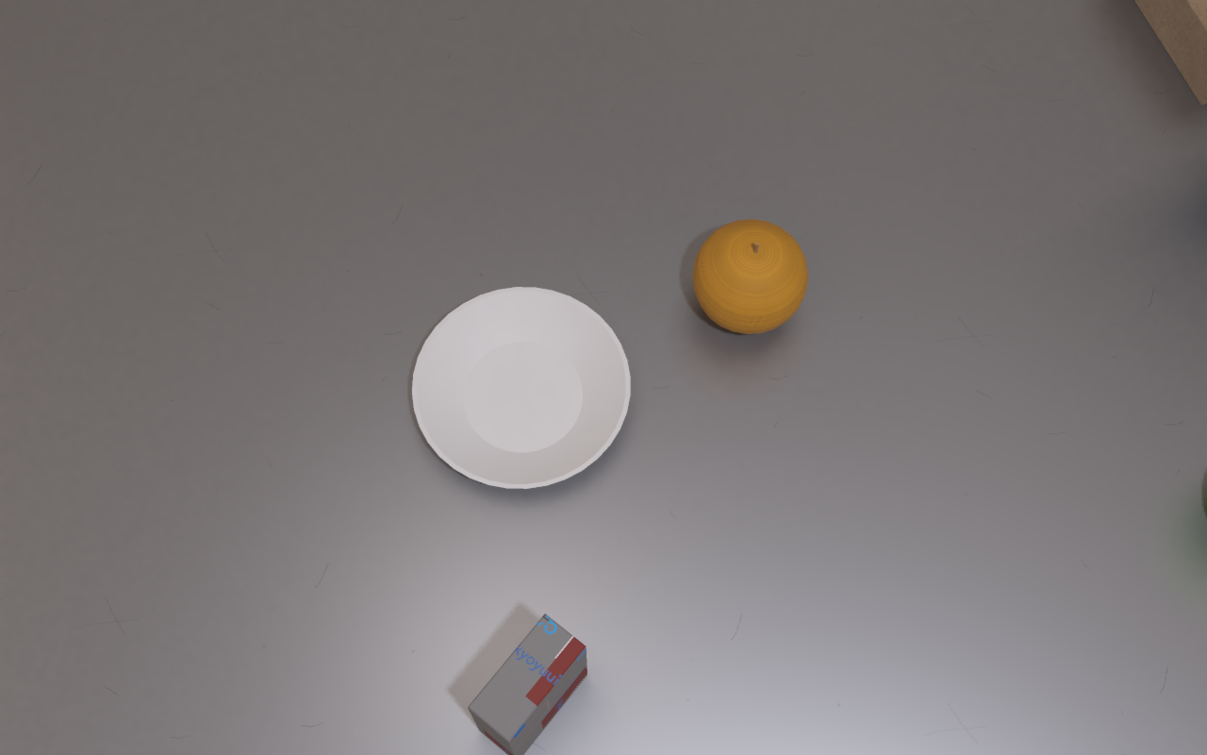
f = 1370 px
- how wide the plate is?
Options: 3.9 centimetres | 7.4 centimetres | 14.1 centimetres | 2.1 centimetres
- 14.1 centimetres
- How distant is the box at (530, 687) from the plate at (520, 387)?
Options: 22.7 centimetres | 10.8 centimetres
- 22.7 centimetres
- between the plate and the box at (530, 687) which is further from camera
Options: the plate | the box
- the plate
